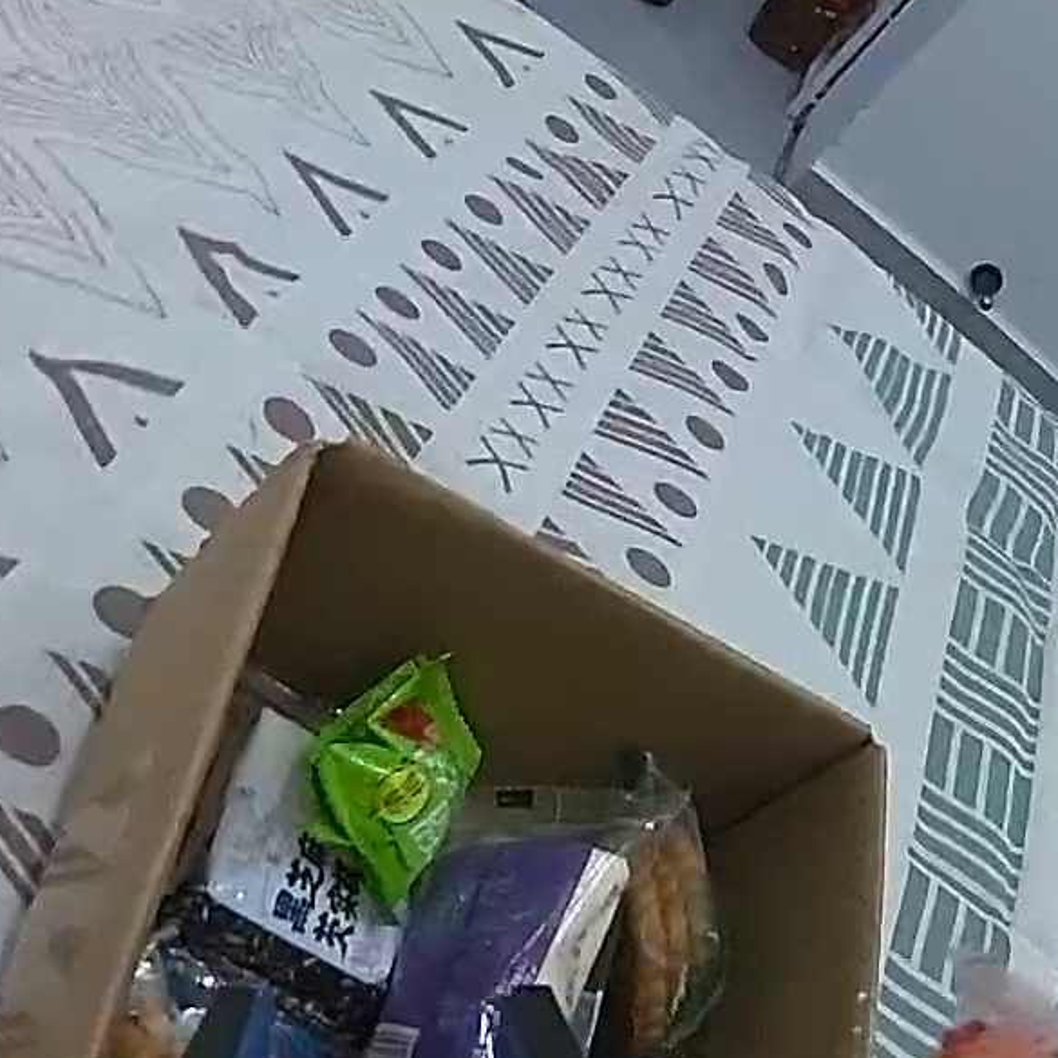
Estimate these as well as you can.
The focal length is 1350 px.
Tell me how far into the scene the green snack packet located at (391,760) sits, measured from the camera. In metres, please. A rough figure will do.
0.28 metres.
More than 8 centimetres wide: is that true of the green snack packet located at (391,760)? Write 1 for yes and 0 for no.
0
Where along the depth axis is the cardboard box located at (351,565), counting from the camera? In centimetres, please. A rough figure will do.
29 centimetres.
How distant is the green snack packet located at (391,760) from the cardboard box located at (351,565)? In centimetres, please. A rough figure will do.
4 centimetres.
